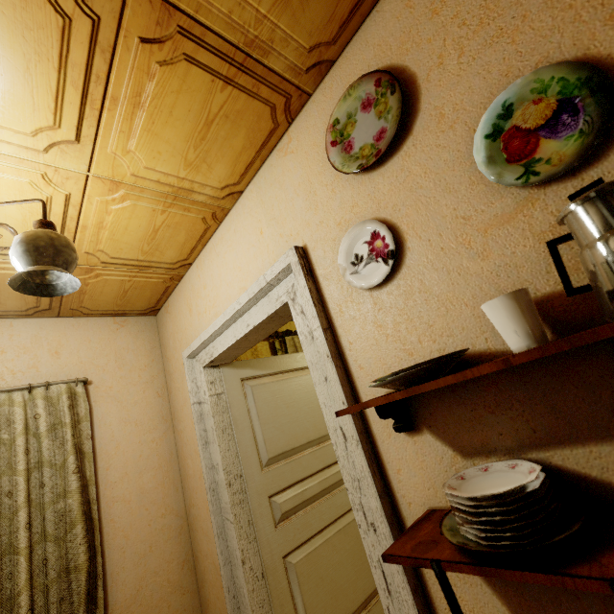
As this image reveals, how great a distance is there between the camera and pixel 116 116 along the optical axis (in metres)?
1.29

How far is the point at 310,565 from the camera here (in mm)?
2119

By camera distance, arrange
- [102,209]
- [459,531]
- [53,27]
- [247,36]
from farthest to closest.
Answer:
[102,209] → [247,36] → [53,27] → [459,531]

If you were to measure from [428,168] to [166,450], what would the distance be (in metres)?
2.84

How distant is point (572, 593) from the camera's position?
0.77 m

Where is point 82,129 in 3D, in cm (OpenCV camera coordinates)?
(-94, -75, 129)

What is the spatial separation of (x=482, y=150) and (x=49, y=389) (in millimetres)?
2942

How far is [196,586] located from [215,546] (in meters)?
0.55

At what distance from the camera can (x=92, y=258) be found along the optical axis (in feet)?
6.70

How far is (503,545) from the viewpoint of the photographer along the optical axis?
0.69 m

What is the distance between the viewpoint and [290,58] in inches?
50.5

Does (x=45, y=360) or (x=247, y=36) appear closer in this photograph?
(x=247, y=36)

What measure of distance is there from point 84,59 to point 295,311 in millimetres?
1238

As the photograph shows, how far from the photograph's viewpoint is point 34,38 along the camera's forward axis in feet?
3.27

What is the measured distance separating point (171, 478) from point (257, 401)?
103 centimetres

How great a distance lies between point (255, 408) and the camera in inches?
94.0

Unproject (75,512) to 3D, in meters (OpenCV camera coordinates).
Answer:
(-1.53, 1.36, 2.02)

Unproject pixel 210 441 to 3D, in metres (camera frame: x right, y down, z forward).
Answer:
(-0.69, 0.97, 2.20)

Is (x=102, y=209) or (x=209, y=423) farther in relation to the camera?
(x=209, y=423)

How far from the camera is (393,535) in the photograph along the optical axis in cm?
108

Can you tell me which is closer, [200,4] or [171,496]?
[200,4]

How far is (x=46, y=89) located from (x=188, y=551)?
9.93 feet

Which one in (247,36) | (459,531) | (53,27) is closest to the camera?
(459,531)
